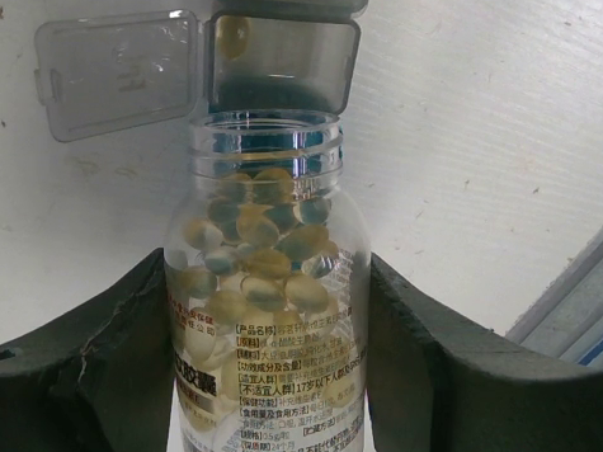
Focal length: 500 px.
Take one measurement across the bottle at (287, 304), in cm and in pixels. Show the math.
True size ≈ 4.6 cm
Endpoints: (169, 304), (367, 304)
Size in the image = 367 − 169 = 198 px
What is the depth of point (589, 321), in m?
0.244
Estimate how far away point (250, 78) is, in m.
0.131
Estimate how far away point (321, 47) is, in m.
0.128
